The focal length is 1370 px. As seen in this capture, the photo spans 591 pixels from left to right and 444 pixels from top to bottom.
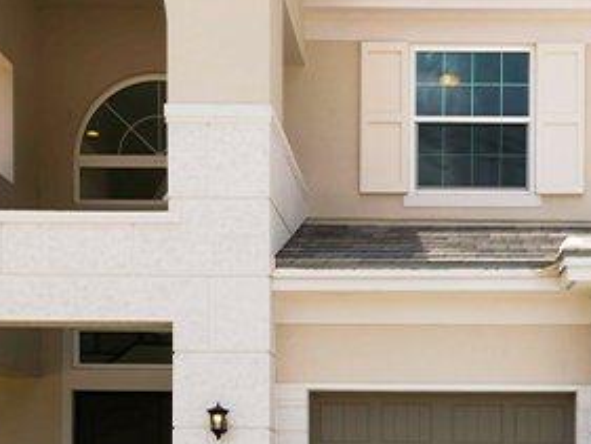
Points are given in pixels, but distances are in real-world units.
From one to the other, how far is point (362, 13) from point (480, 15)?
138cm

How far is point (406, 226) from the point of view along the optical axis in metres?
15.2

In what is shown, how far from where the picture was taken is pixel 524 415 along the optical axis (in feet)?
44.3

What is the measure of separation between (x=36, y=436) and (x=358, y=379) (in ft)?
15.5

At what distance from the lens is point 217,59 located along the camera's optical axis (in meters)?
13.1

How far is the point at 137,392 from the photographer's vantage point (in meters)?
16.4

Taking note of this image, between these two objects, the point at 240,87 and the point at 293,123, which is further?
the point at 293,123

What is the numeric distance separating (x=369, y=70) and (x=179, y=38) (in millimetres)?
3498

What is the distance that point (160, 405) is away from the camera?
16.4 metres

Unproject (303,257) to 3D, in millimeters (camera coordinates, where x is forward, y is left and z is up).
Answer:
(13497, -86, -353)

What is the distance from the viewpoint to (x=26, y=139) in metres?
16.6

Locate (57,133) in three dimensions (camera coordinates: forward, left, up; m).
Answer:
(16.92, 2.85, 1.06)

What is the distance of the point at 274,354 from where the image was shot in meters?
13.4

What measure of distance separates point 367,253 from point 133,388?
3998 mm

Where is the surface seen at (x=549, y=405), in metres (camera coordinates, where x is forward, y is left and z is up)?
(13.47, -2.54, -1.83)

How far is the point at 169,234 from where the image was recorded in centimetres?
1316

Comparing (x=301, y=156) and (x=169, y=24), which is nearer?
(x=169, y=24)

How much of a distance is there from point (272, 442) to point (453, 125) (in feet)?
15.4

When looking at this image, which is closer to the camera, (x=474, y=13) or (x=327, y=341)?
(x=327, y=341)

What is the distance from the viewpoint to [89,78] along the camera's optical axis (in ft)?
55.5

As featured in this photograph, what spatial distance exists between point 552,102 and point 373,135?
6.94ft
